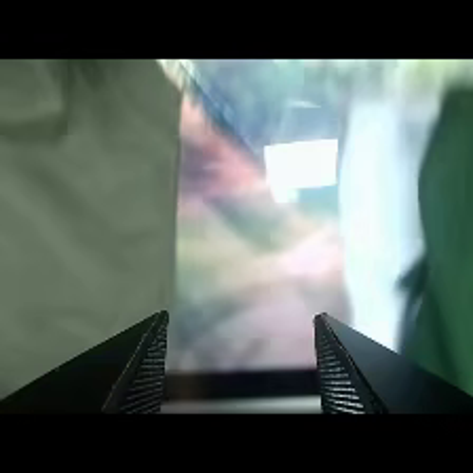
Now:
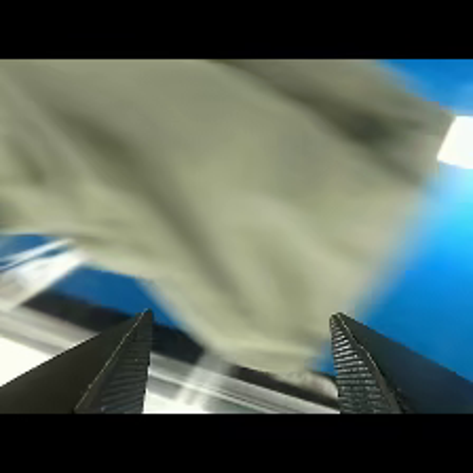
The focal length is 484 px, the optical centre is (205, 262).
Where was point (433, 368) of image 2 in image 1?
on the gripper
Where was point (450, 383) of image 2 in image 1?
on the gripper
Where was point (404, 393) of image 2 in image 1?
on the gripper
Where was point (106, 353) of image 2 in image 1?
on the gripper
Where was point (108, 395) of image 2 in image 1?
on the gripper
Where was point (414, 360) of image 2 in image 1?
on the gripper
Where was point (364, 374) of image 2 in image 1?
on the gripper
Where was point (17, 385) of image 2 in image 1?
on the gripper
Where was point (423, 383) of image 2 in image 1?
on the gripper
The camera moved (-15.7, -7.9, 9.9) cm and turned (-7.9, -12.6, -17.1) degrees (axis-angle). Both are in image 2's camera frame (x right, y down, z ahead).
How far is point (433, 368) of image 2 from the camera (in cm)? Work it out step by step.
Match in image 1: it moves with the camera, so can't triangulate
Depth ≈ 12.7 cm
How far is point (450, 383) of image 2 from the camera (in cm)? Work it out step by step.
Match in image 1: it moves with the camera, so can't triangulate
Depth ≈ 11.8 cm
